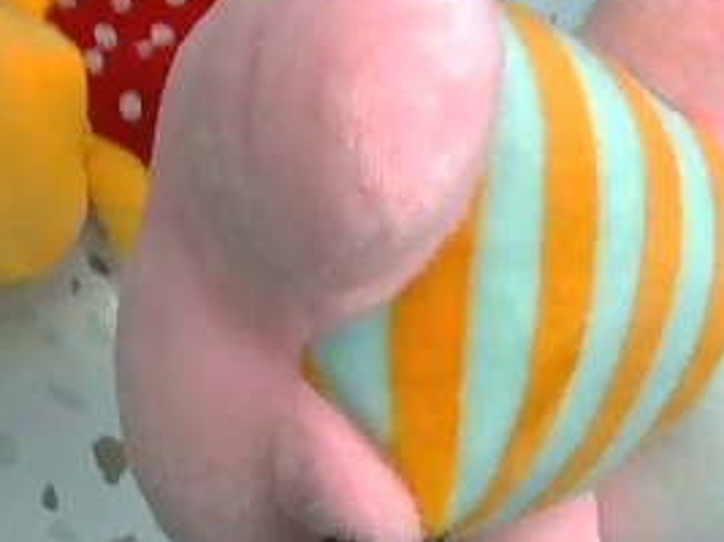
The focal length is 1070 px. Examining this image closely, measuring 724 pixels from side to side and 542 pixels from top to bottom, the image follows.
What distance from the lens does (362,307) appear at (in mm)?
128

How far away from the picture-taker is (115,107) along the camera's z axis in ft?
1.281

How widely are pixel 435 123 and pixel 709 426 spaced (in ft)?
0.254

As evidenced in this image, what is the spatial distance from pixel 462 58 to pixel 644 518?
3.63 inches

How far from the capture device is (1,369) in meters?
0.423

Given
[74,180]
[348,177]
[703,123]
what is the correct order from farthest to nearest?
[74,180]
[703,123]
[348,177]

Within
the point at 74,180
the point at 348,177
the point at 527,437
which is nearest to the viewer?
the point at 348,177

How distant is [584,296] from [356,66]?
0.139ft

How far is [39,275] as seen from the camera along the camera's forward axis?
0.434 meters

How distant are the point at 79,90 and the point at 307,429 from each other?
0.276 m

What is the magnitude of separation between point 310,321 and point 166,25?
289 millimetres

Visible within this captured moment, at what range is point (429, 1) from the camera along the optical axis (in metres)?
0.115

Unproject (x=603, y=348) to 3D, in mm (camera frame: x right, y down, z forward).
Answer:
(31, 10, 137)

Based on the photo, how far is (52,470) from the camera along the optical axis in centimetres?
42.4

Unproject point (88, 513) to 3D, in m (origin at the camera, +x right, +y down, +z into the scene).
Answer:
(-0.111, 0.098, 0.426)

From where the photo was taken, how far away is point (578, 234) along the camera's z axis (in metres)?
0.132

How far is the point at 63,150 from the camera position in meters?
0.378

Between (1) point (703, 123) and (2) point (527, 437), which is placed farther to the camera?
(1) point (703, 123)

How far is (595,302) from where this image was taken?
5.30 inches

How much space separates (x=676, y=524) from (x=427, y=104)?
0.093 meters

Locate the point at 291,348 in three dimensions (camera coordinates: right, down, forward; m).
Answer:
(-0.009, 0.010, 0.135)
